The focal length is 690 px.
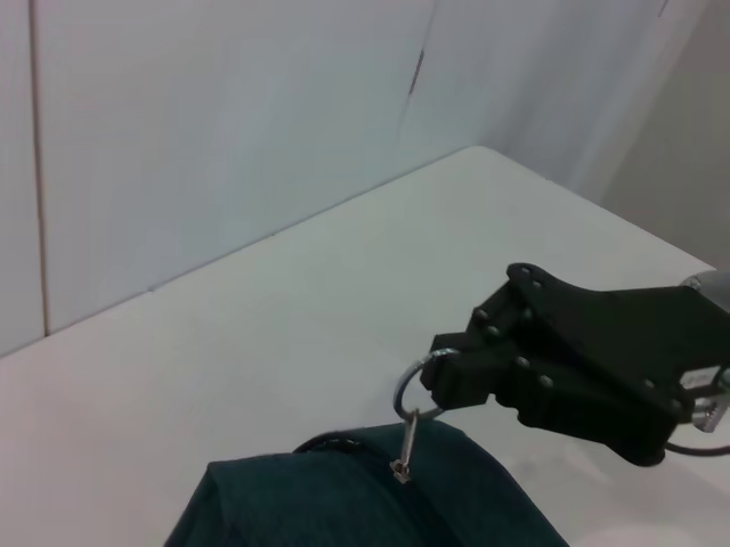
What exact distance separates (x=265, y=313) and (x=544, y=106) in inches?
25.27

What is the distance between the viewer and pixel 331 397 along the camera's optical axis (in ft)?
1.629

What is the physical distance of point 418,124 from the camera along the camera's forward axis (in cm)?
73.0

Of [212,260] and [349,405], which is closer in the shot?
[349,405]

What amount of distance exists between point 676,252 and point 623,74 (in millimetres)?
585

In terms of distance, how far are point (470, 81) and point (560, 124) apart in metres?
0.410

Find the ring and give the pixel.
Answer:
[410,386]

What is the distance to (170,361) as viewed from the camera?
487 millimetres

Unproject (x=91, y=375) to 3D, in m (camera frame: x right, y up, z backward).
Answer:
(-0.175, -0.065, -0.462)

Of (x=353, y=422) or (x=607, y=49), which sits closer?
(x=353, y=422)

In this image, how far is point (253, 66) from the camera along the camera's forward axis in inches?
19.04

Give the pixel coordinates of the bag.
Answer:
(343, 507)

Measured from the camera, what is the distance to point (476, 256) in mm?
686

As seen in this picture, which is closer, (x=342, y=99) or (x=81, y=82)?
(x=81, y=82)

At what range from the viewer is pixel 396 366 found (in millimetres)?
537

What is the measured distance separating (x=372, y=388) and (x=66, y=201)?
0.244 metres

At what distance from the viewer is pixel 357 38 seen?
558 millimetres

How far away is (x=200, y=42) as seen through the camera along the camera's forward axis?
1.424ft

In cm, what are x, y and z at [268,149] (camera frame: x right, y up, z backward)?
(-7.1, 10.1, -55.2)

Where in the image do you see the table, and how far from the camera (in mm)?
(228,377), 489 mm
